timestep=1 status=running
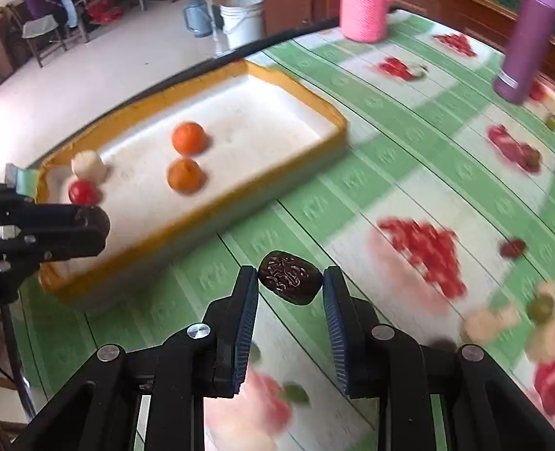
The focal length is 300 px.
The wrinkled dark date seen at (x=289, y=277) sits 4.7 inches from the camera.
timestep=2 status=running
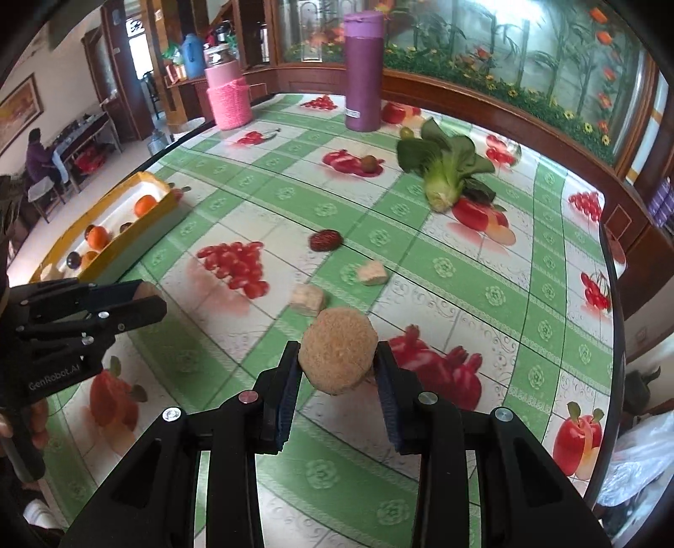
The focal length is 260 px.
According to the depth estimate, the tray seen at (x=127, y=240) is 8.3 inches from the camera.
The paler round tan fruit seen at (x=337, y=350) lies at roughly 4.0 inches from the camera.
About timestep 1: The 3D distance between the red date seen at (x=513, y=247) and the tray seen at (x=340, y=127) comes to 7.4 inches.
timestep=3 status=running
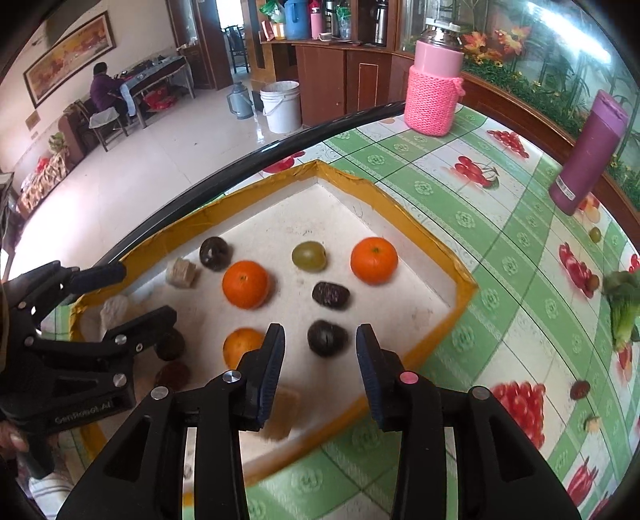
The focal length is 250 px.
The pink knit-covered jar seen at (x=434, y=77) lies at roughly 8.7 inches from the camera.
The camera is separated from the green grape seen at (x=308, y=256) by 7.1 inches.
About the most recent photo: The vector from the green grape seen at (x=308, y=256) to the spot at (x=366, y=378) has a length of 4.2 inches.
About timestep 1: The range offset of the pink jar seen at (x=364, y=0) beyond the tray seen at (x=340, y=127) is 3.8 inches.
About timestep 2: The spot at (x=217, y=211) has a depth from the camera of 10.8 inches.
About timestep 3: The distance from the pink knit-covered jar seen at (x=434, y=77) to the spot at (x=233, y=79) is 150.5 inches.
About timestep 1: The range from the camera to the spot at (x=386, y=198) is 10.0 inches.
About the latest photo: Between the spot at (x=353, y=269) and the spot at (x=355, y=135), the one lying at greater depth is the spot at (x=355, y=135).
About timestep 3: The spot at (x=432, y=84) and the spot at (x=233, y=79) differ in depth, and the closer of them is the spot at (x=432, y=84).
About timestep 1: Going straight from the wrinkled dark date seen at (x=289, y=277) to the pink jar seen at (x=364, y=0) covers 16.9 inches.
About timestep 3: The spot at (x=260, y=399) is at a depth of 2.8 inches.
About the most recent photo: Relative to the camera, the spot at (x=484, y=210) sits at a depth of 8.8 inches.
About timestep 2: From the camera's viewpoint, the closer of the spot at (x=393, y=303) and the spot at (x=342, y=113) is the spot at (x=393, y=303).
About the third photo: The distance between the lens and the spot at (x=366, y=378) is 3.6 inches.
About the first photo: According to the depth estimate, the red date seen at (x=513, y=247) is 8.0 inches from the camera.
